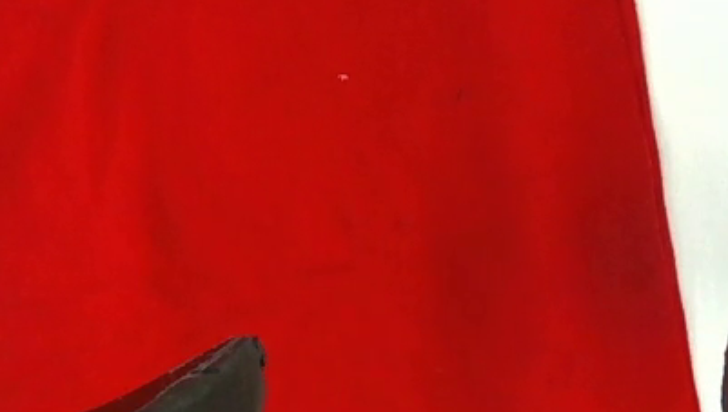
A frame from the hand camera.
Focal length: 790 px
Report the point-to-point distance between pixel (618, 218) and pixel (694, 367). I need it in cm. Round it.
5

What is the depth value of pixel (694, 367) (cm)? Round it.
22

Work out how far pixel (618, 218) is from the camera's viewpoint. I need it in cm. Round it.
23

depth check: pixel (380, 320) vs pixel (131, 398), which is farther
pixel (380, 320)

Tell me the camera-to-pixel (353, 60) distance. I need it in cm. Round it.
24

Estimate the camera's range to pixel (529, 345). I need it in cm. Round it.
23

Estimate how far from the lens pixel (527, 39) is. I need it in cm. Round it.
24

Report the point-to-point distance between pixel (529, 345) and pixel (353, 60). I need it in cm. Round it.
10

